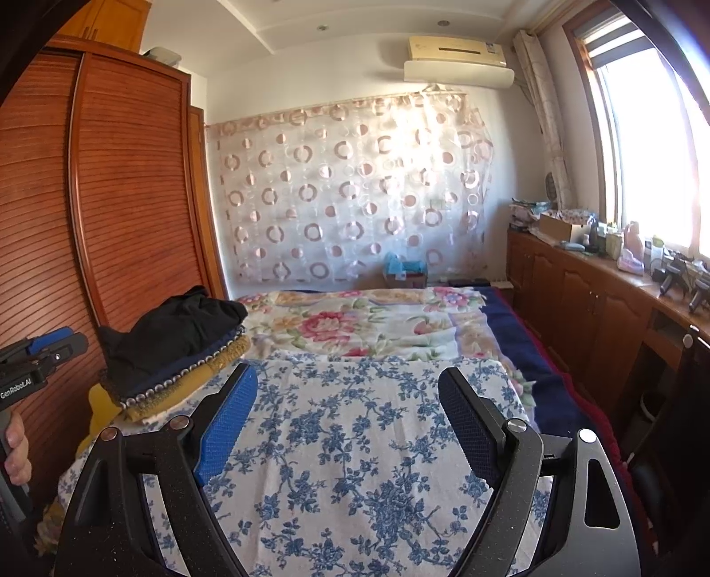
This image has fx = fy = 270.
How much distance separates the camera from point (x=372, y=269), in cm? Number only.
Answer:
215.3
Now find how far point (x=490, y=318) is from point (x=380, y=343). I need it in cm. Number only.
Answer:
51.5
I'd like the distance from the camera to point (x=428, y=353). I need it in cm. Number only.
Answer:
91.9
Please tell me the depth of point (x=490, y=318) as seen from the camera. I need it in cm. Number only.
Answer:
108.4
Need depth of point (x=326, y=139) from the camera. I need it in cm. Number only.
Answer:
182.6
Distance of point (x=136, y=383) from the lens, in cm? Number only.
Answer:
30.9
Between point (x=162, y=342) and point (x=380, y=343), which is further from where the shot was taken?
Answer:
point (x=380, y=343)
